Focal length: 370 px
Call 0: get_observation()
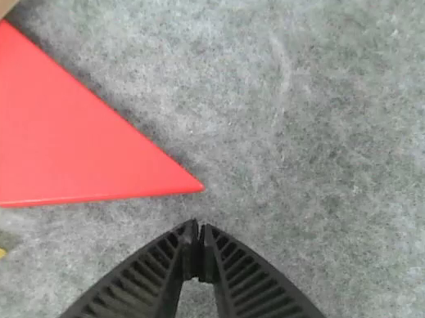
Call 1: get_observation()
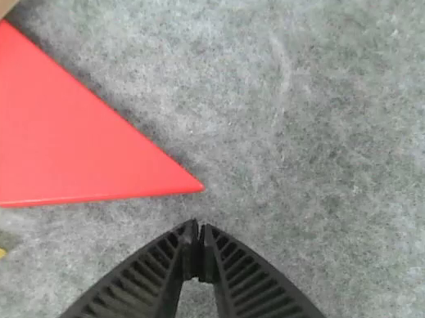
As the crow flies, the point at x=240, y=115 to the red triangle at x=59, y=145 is 6.6 centimetres.
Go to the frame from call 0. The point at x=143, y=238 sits 13.4 centimetres from the camera.
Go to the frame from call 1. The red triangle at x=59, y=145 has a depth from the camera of 12.7 centimetres.
